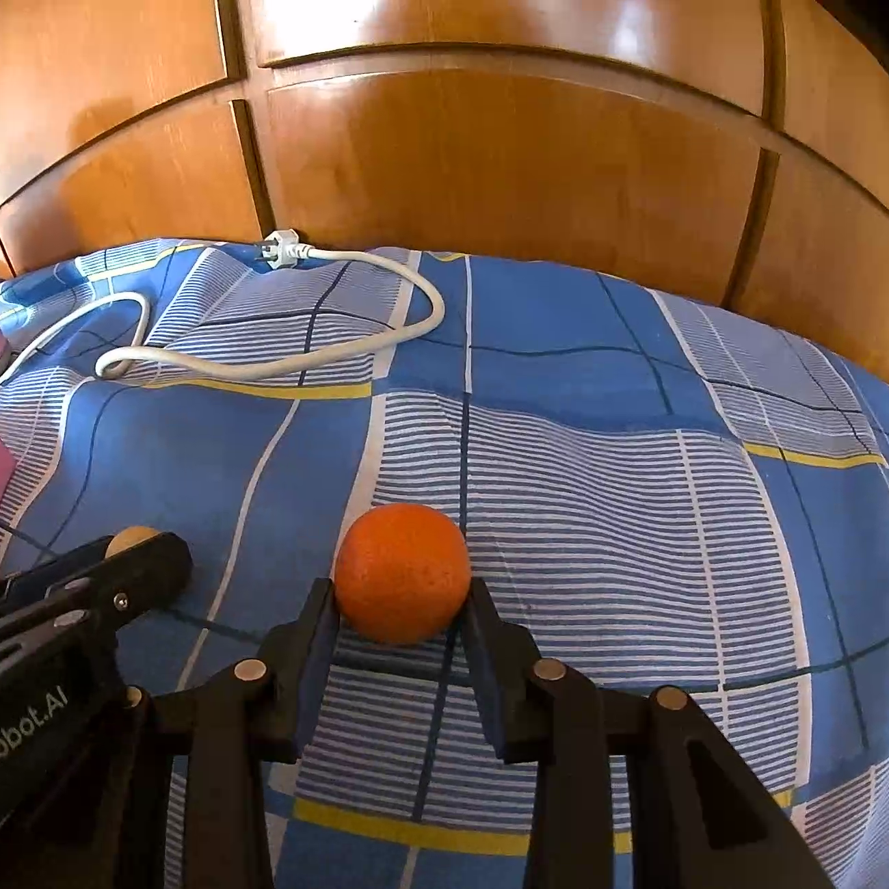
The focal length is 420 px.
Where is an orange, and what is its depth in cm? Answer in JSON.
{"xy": [401, 566], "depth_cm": 9.8}
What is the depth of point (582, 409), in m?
0.161
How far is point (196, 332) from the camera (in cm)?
20.2
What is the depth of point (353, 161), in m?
0.232
